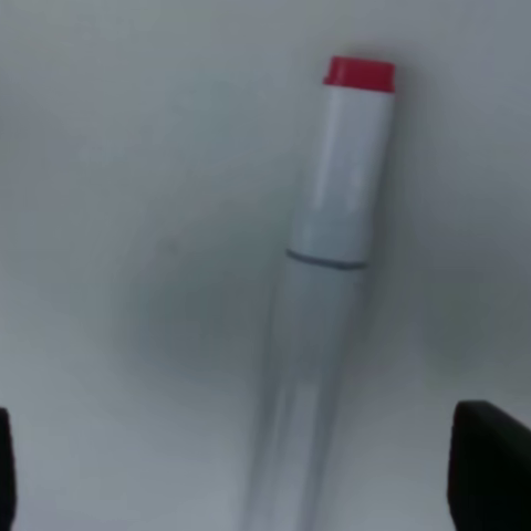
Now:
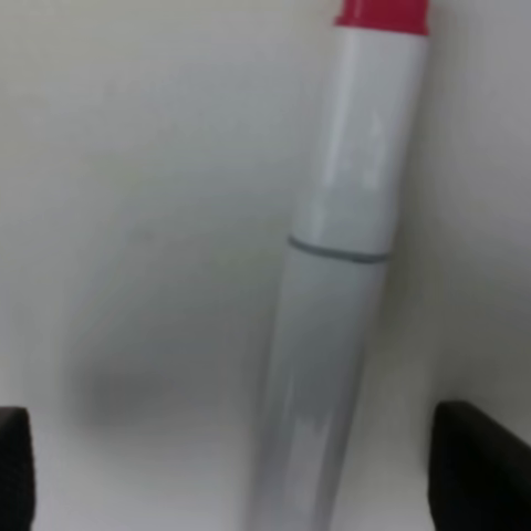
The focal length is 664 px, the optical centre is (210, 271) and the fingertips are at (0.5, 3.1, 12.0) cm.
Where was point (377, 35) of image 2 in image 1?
[355, 93]
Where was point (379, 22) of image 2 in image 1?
[357, 83]
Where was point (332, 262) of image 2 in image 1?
[319, 269]
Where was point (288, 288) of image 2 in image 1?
[284, 290]
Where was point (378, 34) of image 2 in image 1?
[356, 92]
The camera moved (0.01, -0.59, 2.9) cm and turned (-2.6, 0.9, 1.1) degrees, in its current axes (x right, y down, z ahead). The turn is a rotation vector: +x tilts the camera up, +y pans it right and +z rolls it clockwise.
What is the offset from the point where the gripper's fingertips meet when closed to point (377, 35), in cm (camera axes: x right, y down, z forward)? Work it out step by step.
Match in image 1: (355, 93)
Lens distortion: small
With the camera's turn undone = (355, 93) rotated by (2.6, -0.9, -1.1) degrees = (342, 58)
Disparity in x = 342 - 377 = -35 px
Pixels from centre = 342 - 210 = 132 px
Depth = (focal length * move right - pixels from centre * move ahead) / disparity = (664 * 0.01 - 132 * 2.9) / (-35) = (6.64 - 382.8) / (-35) = -376.16 / (-35) = 10.7 cm
Right of the camera = (x - centre x) * depth / focal length = (377 - 210) * 10.7 / 664 = 2.7 cm
Down from the camera = (y - centre y) * depth / focal length = (35 - 271) * 10.7 / 664 = -3.8 cm
Offset = (right, down, depth) - fingertips = (2.7, -3.8, 10.7) - (0.5, 3.1, 12.0) = (2.2, -6.9, -1.3) cm
Is that point where the fingertips would close? no
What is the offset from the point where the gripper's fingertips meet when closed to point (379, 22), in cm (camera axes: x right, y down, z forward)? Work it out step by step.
Match in image 1: (357, 83)
Lens distortion: small
With the camera's turn undone = (357, 83) rotated by (2.6, -0.9, -1.1) degrees = (344, 48)
Disparity in x = 344 - 379 = -35 px
Pixels from centre = 344 - 210 = 134 px
Depth = (focal length * move right - pixels from centre * move ahead) / disparity = (664 * 0.01 - 134 * 2.9) / (-35) = (6.64 - 388.6) / (-35) = -381.96 / (-35) = 10.9 cm
Right of the camera = (x - centre x) * depth / focal length = (379 - 210) * 10.9 / 664 = 2.8 cm
Down from the camera = (y - centre y) * depth / focal length = (22 - 271) * 10.9 / 664 = -4.1 cm
Offset = (right, down, depth) - fingertips = (2.8, -4.1, 10.9) - (0.5, 3.1, 12.0) = (2.3, -7.2, -1.1) cm
Is that point where the fingertips would close? no
